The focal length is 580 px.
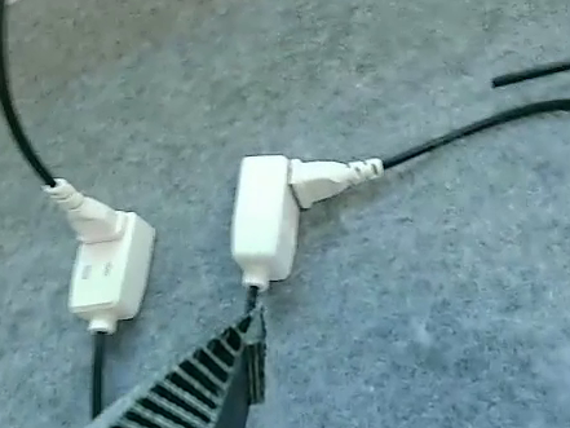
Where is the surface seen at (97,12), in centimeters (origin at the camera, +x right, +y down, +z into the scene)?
(-10.9, -11.7, 34.7)

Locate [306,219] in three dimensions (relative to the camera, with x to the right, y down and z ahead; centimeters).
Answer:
(0.9, 0.2, 23.7)

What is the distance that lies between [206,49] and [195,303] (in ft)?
0.428

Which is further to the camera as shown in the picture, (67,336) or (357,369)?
(67,336)

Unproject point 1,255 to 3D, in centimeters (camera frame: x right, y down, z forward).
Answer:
(-14.7, 2.2, 30.7)

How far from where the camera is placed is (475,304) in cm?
19.7

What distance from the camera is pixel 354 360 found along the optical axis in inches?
8.18

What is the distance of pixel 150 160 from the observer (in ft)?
0.939

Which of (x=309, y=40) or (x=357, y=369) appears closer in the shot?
(x=357, y=369)

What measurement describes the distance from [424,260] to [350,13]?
12.2 centimetres

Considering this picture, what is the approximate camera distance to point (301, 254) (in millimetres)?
232

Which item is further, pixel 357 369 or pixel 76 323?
pixel 76 323

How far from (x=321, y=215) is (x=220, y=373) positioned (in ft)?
0.435

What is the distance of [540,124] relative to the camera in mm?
209

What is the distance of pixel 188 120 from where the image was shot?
11.21 inches

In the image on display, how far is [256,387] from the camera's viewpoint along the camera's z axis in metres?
0.119

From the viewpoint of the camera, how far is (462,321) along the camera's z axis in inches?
7.76

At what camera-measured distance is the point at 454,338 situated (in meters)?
0.196

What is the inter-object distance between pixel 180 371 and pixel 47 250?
21.6 cm

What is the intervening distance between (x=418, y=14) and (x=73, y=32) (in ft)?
0.681

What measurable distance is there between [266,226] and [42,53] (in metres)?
0.215
